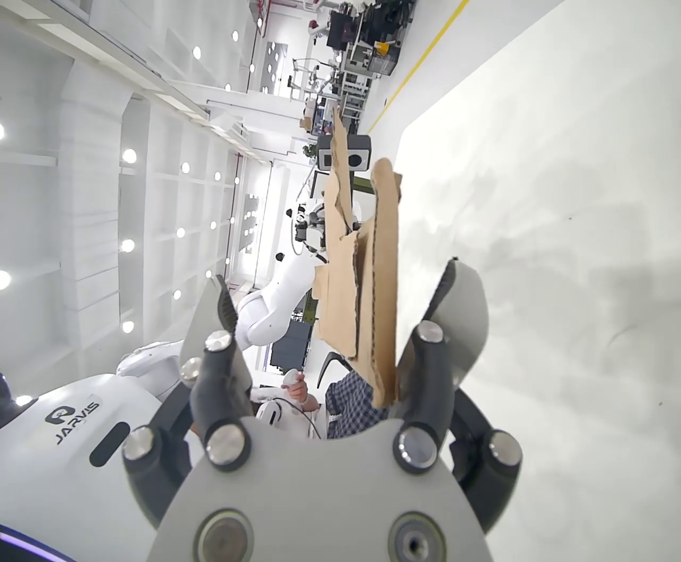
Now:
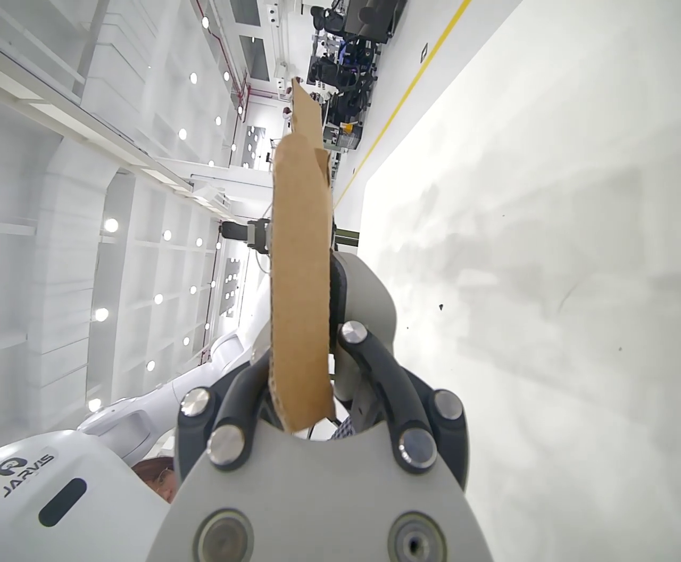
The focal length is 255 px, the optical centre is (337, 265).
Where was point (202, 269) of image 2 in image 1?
[222, 204]
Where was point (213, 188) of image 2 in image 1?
[231, 116]
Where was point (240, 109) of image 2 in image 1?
[260, 22]
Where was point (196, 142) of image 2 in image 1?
[211, 61]
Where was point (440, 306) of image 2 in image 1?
hidden
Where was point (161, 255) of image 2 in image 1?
[181, 189]
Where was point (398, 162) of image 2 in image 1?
[446, 113]
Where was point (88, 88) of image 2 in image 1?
[96, 3]
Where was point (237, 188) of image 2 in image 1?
[255, 117]
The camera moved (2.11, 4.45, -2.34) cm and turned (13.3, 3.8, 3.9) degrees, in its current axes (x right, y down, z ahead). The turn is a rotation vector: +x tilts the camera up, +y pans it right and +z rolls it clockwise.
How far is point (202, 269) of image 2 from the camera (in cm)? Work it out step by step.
Match in image 1: (222, 204)
Lens distortion: small
Without the rotation = (222, 204) rotated by (-13.3, -3.8, -3.9) degrees = (202, 272)
Disparity in y = 272 - 269 = 3 px, too small to triangulate
Depth by eye ≈ 608.4 cm
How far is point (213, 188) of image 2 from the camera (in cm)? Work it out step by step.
Match in image 1: (231, 116)
Lens distortion: small
Without the rotation = (231, 116) rotated by (-13.3, -3.8, -3.9) degrees = (215, 191)
Disparity in y = 191 - 188 = 3 px, too small to triangulate
Depth by eye ≈ 468.6 cm
